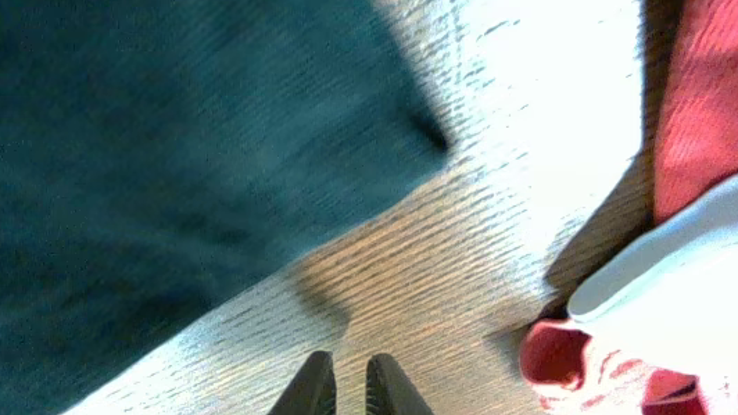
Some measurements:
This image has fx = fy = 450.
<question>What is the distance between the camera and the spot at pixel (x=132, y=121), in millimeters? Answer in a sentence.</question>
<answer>Its depth is about 59 millimetres.</answer>
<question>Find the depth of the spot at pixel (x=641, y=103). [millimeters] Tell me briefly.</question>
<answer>Roughly 74 millimetres.</answer>
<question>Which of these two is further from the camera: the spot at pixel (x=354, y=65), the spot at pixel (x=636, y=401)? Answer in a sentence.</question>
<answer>The spot at pixel (x=636, y=401) is the farther one.</answer>
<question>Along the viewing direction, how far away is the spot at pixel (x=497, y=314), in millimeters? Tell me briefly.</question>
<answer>Roughly 107 millimetres.</answer>
